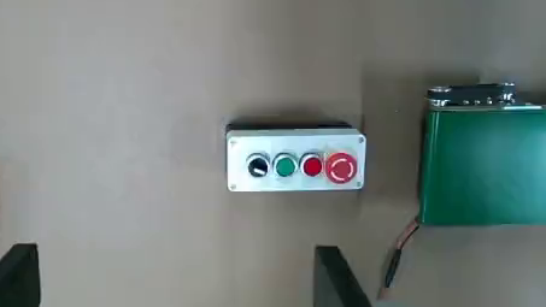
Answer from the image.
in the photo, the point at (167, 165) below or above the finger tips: Above.
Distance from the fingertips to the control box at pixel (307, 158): 43.4 cm.
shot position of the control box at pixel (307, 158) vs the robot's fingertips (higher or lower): Higher.
